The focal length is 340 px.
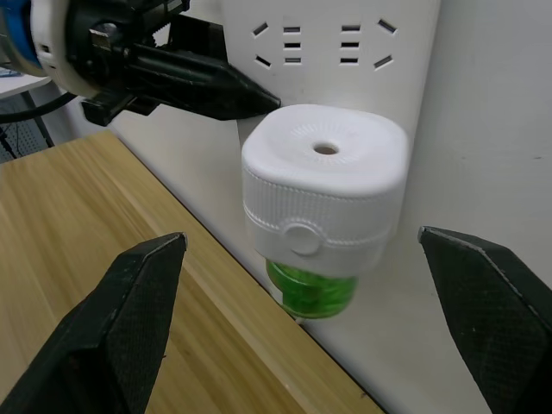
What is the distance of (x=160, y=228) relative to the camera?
1.493 feet

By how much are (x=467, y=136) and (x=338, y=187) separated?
9.5 centimetres

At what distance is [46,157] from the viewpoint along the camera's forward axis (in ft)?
1.789

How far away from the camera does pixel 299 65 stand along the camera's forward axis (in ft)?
0.487

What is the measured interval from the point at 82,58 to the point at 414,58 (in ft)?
0.481

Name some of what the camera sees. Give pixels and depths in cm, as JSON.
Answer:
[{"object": "heater", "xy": [323, 194], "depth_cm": 10.3}, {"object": "green liquid bottle", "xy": [310, 291], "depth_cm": 14.5}]

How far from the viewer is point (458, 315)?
0.273ft

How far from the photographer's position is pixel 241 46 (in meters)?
0.149

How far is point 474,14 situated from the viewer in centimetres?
13.4

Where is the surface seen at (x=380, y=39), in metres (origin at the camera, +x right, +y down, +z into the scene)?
(0.040, -0.067, 0.131)

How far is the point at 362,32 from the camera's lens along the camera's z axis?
13.3 cm

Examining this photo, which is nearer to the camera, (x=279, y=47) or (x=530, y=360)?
(x=530, y=360)

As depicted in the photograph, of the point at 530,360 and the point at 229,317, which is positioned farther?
the point at 229,317

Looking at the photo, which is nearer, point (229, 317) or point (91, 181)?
point (229, 317)

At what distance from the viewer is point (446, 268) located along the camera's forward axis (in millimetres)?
90

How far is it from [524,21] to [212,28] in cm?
13.6

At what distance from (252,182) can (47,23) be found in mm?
120

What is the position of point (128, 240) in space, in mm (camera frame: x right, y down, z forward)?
(-197, 41, 436)
